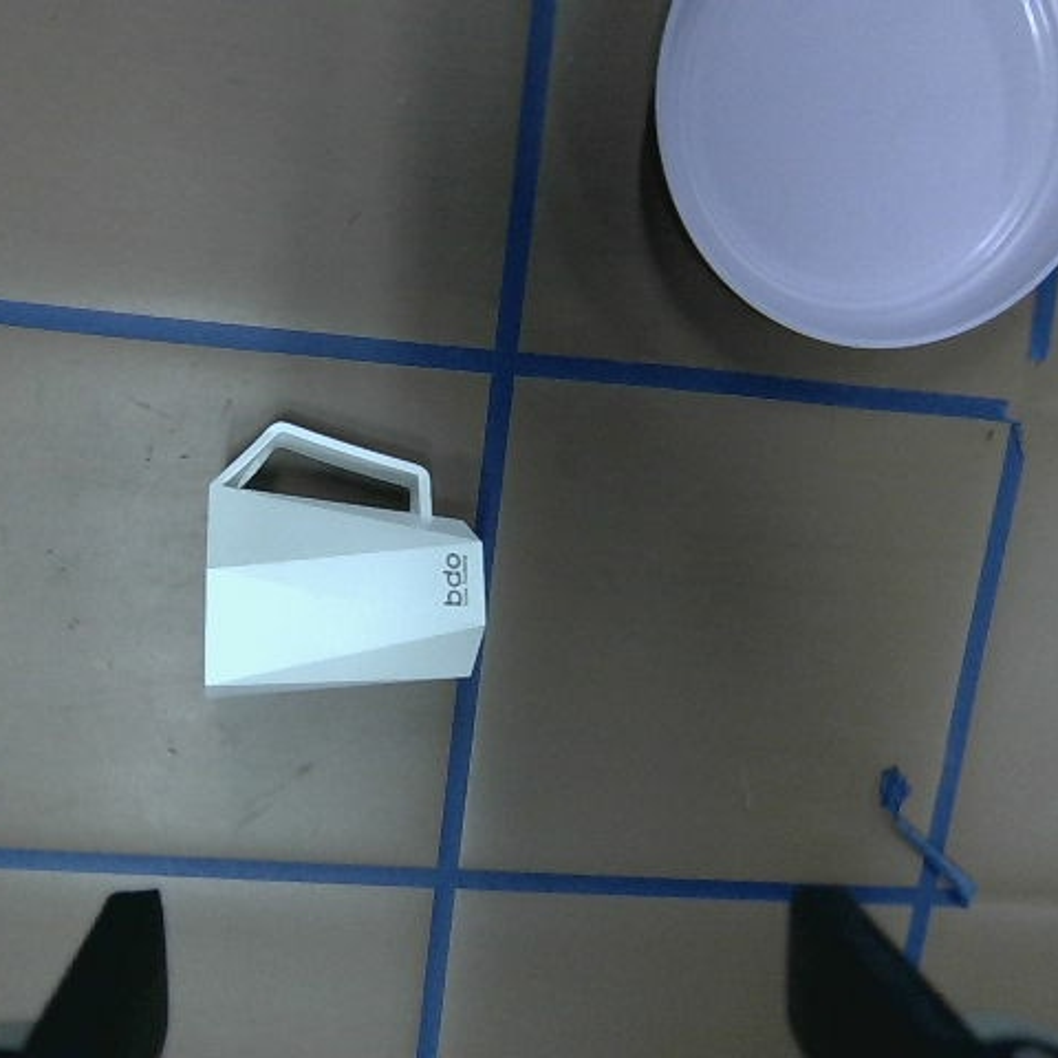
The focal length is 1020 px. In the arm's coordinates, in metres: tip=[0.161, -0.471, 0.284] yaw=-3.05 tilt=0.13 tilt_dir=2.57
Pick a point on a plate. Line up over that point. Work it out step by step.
Plate: at (884, 164)
Spot straight below the gripper: (377, 580)
Error right in the image ≈ 0.222 m
Error up in the image ≈ 0.160 m
Image right, in the arm's axes = (cos(yaw), sin(yaw)) = (cos(-3.05), sin(-3.05)) = (-0.996, -0.091)
Image up, in the arm's axes = (-sin(yaw), cos(yaw)) = (0.091, -0.996)
Move = error right × image right + error up × image up = 0.222 × (-0.996, -0.091) + 0.160 × (0.091, -0.996) = (-0.207, -0.180) m
Target = tip + move = (0.161, -0.471) + (-0.207, -0.180) = (-0.046, -0.651) m
Length of the move = √((-0.207)² + (-0.180)²) = 0.274 m
Already lined up (within 0.02 m)? 0.274 ≥ 0.02, so no
